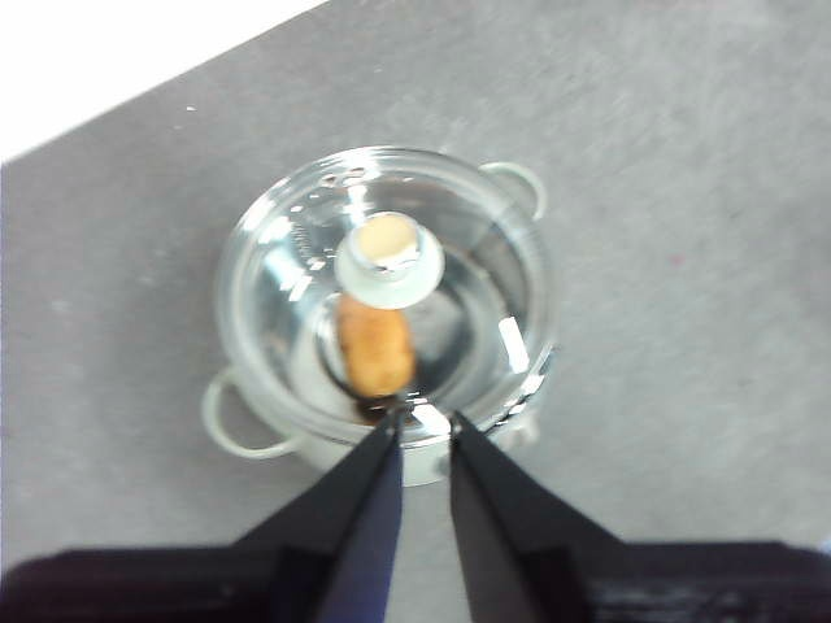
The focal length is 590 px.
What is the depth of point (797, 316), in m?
0.567
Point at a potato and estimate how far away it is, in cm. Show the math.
Position in the image: (375, 348)
Edges: (341, 351), (410, 336)
Span in pixels = √((410 − 341)² + (351 − 336)²) = 71 px
Physical span ≈ 5.4 cm
Depth = focal length × physical span / span in pixels = 590 × 5.4 / 71 = 44.9 cm
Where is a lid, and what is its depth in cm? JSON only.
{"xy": [390, 279], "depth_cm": 37.2}
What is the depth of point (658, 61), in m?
0.715
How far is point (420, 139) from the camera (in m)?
0.659
